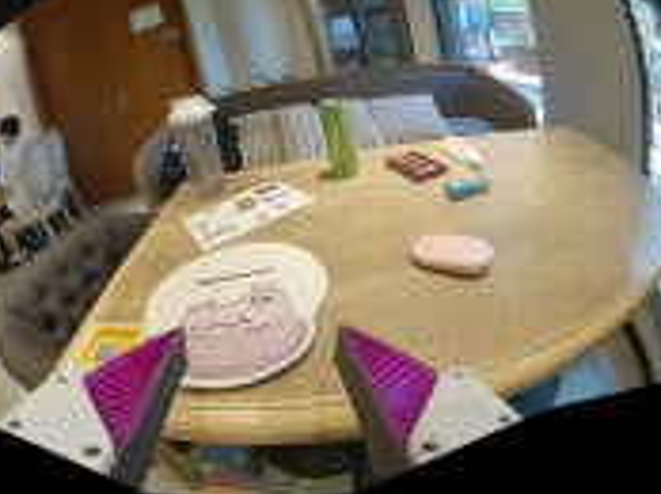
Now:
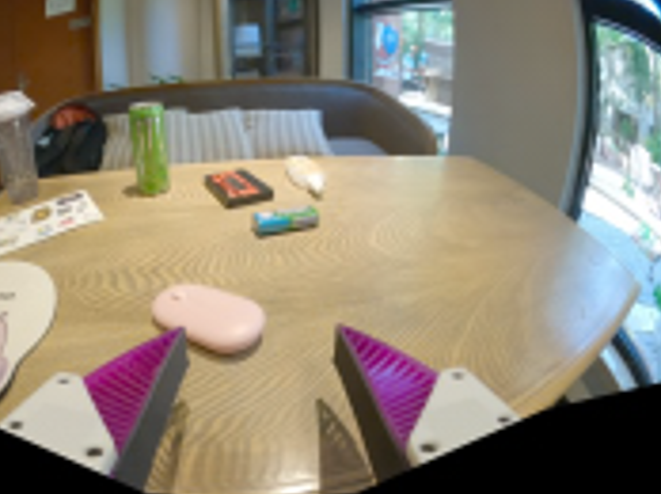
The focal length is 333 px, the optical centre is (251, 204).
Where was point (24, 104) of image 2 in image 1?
[206, 107]
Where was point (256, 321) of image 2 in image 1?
[488, 250]
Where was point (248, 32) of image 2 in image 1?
[342, 24]
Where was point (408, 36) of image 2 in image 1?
[489, 13]
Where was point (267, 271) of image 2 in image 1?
[472, 223]
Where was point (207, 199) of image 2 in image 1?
[394, 177]
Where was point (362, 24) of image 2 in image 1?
[446, 6]
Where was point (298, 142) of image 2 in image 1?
[422, 126]
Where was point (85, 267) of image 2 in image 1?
[328, 238]
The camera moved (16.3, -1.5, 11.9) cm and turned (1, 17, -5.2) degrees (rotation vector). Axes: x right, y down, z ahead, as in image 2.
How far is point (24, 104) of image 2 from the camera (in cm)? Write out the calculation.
Same point in image 1: (206, 107)
Lens distortion: too large to triangulate
Estimated depth ≈ 49.3 cm
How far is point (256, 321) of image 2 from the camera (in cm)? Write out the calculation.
Same point in image 1: (488, 250)
Lens distortion: too large to triangulate
Estimated depth ≈ 25.9 cm
